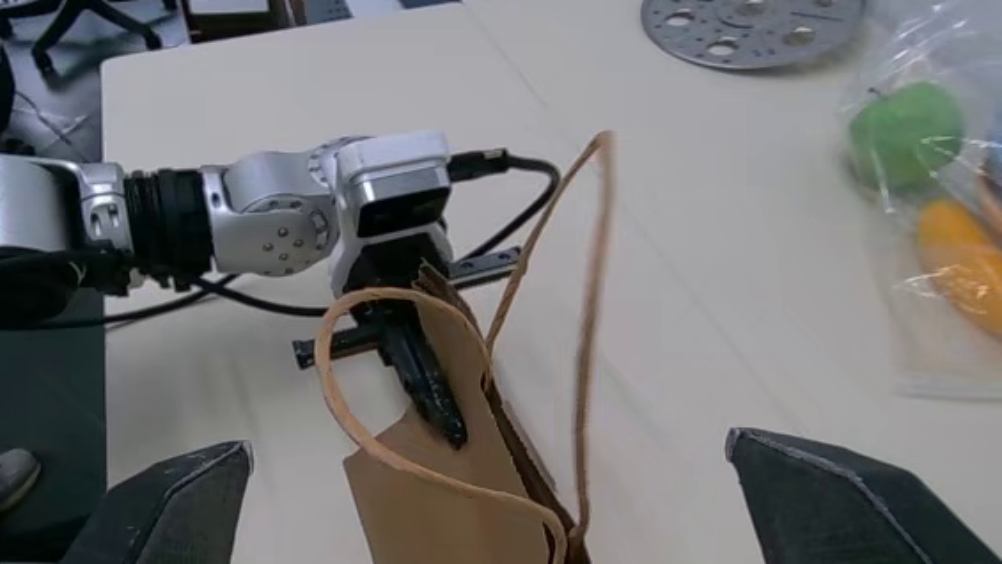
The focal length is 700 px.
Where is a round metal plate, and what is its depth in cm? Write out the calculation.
Location: (720, 13)
Opposite edges: (642, 15), (862, 15)
Apparent span = 862 − 642 = 220 px
Actual span ≈ 20.1 cm
Depth = focal length × actual span ÷ apparent span = 700 × 20.1 ÷ 220 = 64.0 cm
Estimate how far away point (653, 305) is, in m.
0.467
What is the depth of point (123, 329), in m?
0.460
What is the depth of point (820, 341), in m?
0.446
